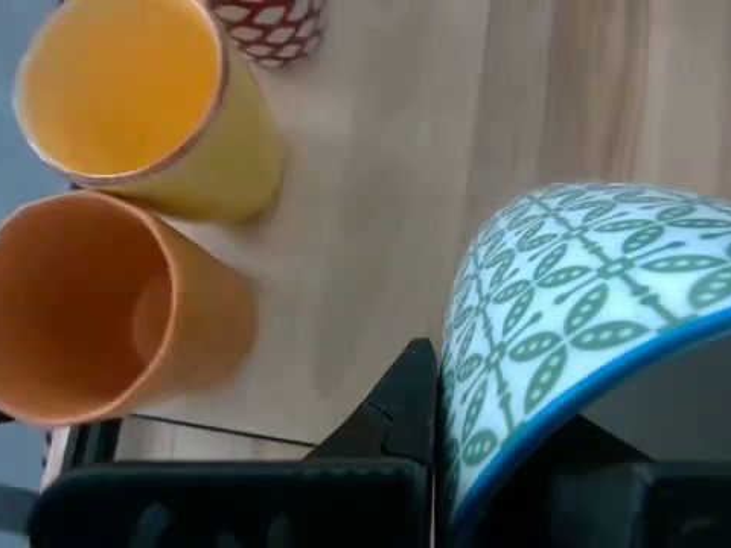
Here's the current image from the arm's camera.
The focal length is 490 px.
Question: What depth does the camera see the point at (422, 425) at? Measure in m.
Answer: about 0.07 meters

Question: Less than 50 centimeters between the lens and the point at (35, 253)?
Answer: yes

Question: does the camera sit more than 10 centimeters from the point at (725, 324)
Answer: no

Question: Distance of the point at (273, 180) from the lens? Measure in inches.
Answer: about 11 inches

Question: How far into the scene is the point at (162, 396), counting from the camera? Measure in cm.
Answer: about 20 centimeters

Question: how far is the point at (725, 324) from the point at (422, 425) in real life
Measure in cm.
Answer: about 4 centimeters

